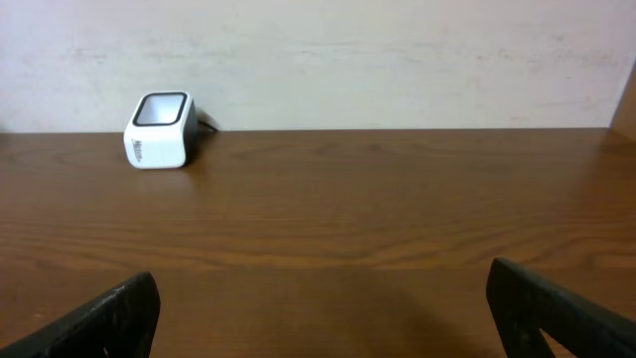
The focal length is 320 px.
What's the depth of the surface at <41, 196> in this frame in centimetres?
44 centimetres

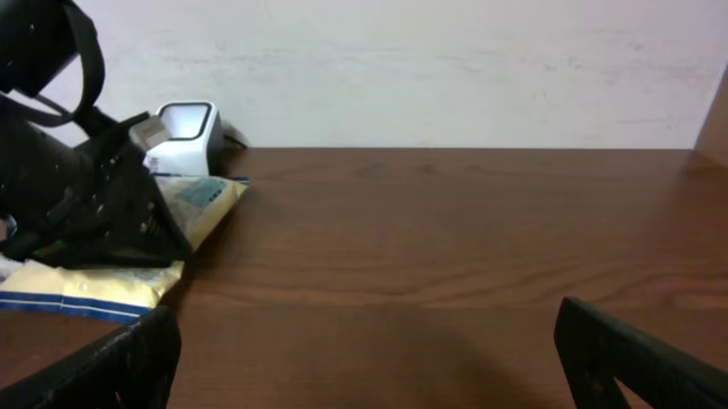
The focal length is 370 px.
What's the depth of the surface at <159, 209> in this frame in centimetres?
30 centimetres

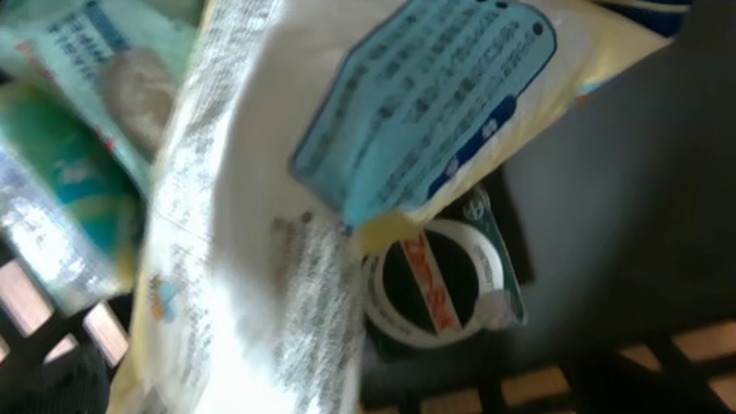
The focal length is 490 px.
What's the depth of the surface at <519, 277> in this frame in centimetres?
21 centimetres

